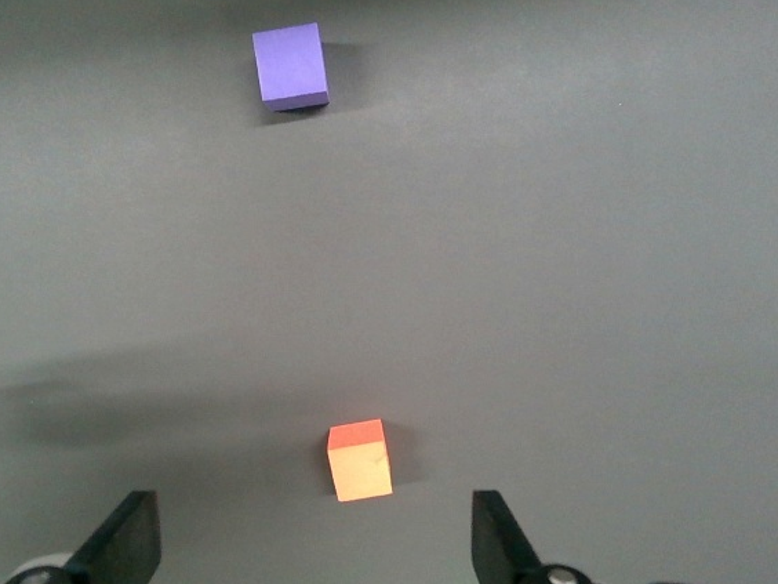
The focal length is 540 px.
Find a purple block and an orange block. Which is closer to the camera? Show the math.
Purple block: at (288, 53), depth ~ 49.1 cm
Orange block: at (356, 446), depth ~ 57.1 cm
Depths: 49.1 < 57.1
Answer: purple block
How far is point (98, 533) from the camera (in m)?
0.127
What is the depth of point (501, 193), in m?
0.564
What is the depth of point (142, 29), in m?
0.543
